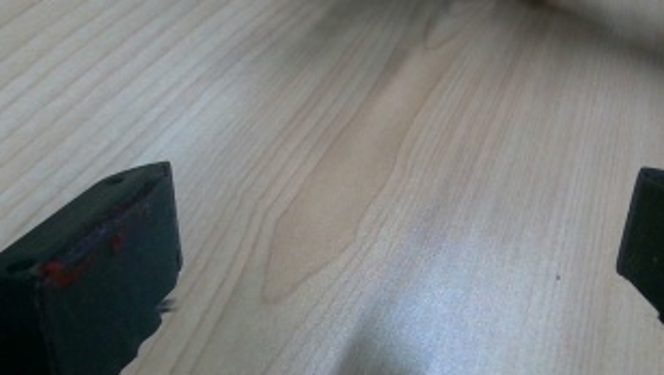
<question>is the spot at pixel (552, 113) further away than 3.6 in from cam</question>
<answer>yep</answer>
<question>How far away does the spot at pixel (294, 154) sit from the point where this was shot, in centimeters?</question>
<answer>15.7 cm</answer>
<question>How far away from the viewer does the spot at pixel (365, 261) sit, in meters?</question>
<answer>0.144 m</answer>
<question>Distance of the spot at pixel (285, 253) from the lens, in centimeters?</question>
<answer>13.9 cm</answer>
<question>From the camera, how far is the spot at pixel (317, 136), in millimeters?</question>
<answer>163 mm</answer>
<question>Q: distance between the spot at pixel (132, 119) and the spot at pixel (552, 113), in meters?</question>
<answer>0.170 m</answer>
